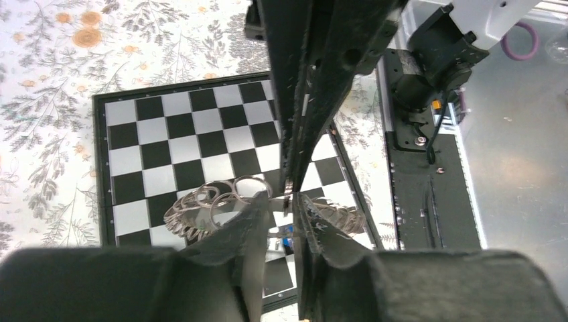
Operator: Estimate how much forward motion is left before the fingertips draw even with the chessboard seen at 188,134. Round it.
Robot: 0.19 meters
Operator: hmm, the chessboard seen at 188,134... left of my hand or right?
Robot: Left
